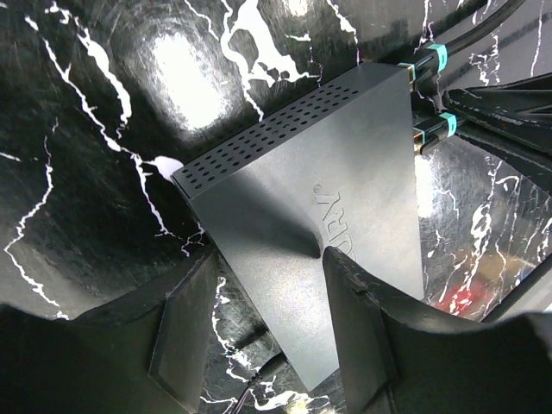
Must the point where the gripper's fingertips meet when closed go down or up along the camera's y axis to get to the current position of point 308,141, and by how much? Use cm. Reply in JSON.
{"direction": "up", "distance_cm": 4.4}

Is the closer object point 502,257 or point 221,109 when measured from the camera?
point 221,109

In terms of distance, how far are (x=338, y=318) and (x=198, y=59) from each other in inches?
4.06

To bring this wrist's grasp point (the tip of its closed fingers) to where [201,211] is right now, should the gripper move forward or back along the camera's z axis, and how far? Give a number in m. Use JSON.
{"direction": "back", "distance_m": 0.035}

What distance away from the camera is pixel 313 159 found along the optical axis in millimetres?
127

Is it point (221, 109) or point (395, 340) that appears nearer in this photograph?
point (395, 340)

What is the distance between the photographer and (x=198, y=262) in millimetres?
116

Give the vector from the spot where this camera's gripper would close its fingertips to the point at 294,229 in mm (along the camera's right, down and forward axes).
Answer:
(9, -11, -12)

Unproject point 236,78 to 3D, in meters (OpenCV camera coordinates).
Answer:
(-0.015, -0.049, 0.124)

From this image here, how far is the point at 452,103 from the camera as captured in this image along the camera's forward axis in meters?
0.172

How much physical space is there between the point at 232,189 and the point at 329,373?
144 millimetres

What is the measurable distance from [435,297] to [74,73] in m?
0.310

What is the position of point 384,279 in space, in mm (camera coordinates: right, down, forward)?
(60, 39, 188)

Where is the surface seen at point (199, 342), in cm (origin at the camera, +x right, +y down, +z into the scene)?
(-2.6, 4.4, 11.1)

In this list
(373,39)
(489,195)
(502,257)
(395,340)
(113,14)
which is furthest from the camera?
(502,257)

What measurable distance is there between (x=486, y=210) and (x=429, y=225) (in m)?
0.077

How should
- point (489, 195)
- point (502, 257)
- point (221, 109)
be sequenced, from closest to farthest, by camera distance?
point (221, 109) < point (489, 195) < point (502, 257)

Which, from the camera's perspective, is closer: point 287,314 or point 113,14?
point 113,14

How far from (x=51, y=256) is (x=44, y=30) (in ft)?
0.238

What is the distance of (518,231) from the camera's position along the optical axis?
0.339m

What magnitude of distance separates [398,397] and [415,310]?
0.80 inches

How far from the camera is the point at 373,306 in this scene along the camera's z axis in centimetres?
8.2

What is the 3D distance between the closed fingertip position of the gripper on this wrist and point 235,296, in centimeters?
3.9

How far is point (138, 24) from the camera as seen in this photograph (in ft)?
0.333

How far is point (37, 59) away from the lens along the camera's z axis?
9.3 cm

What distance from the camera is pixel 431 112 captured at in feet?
0.618

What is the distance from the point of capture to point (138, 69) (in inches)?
4.20
